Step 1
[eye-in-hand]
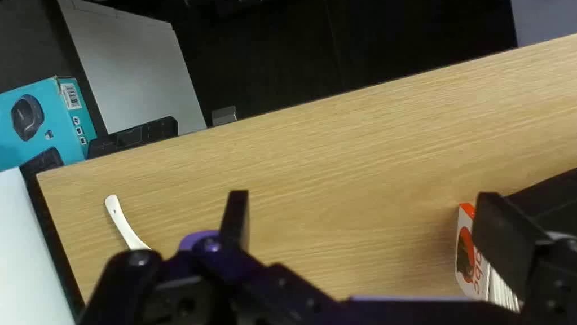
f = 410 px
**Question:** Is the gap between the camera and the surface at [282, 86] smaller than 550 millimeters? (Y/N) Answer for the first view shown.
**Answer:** N.

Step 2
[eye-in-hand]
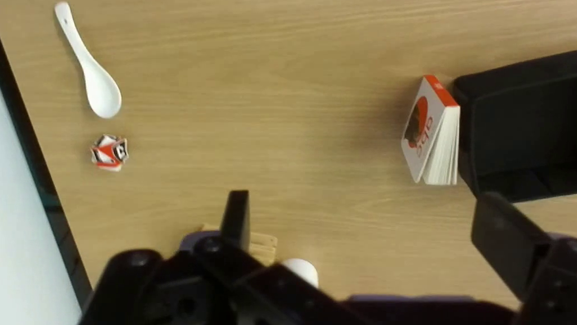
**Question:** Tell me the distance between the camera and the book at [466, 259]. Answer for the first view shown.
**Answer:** 451 millimeters, roughly.

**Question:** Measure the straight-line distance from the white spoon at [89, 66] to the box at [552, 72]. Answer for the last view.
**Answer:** Around 522 millimeters, point to point.

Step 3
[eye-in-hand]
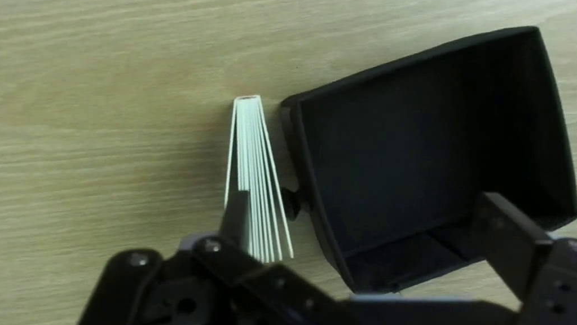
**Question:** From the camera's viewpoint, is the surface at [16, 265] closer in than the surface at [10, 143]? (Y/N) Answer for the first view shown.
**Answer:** Y.

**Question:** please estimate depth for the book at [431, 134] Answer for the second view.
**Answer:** The camera is 415 millimeters from the book at [431, 134].

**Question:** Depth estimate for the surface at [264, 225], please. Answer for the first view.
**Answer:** The surface at [264, 225] sits about 516 millimeters away.

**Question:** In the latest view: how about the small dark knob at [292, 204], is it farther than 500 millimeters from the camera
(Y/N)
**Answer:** N.

